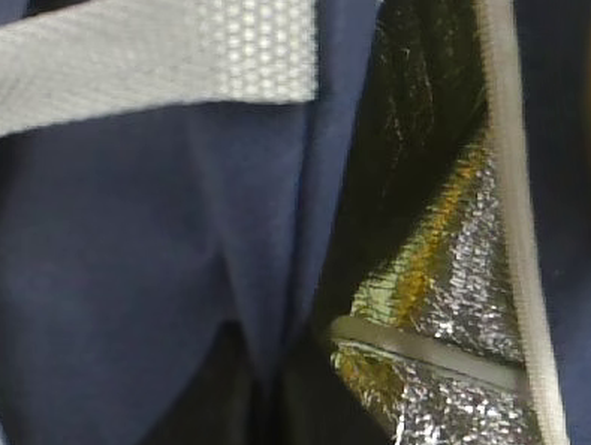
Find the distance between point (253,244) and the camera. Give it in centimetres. Roughly 10.8 cm from the viewpoint.
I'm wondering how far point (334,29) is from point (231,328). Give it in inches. My estimate is 1.9 in.
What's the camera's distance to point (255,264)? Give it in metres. 0.108 m from the camera.
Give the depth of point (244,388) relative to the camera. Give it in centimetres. Roughly 9.5 cm from the viewpoint.
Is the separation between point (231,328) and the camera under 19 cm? Yes
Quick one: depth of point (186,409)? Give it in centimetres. 8.8 cm, roughly.
